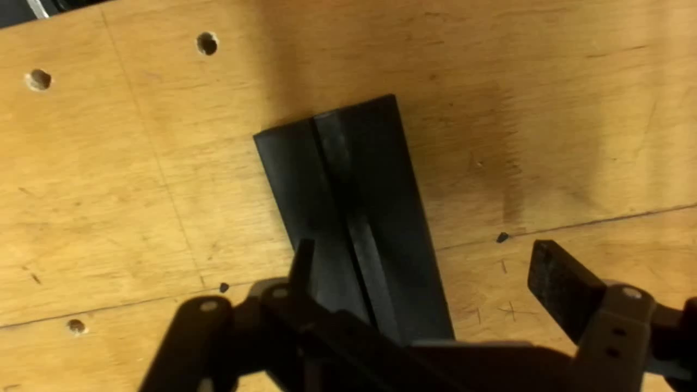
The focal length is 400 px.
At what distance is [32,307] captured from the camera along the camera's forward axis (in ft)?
0.713

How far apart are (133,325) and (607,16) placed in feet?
0.896

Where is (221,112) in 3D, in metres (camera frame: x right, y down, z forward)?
(-0.057, -0.038, 0.180)

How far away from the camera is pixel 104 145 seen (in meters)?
0.186

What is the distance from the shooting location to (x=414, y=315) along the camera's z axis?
192mm

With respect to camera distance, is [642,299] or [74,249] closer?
[642,299]

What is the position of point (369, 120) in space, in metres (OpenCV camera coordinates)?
(0.008, -0.031, 0.161)

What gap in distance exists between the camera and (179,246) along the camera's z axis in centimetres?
20.3

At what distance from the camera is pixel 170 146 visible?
18.5 centimetres

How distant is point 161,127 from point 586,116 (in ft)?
0.624

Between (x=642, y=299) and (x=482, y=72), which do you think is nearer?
(x=642, y=299)

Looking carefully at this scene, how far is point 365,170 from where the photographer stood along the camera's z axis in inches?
6.60

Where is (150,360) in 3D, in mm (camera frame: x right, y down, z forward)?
(-114, 93, 228)

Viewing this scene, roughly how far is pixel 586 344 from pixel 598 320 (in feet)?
0.037

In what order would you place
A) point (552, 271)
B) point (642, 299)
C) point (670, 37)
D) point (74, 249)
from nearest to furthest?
point (642, 299) < point (552, 271) < point (670, 37) < point (74, 249)

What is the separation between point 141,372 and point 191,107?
15.9cm

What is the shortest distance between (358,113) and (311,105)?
0.028 meters

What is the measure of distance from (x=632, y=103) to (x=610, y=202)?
46 mm

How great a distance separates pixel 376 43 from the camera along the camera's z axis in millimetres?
169

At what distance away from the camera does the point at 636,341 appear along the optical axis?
88mm

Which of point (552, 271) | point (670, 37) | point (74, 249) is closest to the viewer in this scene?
point (552, 271)

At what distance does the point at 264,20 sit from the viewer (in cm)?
16.7
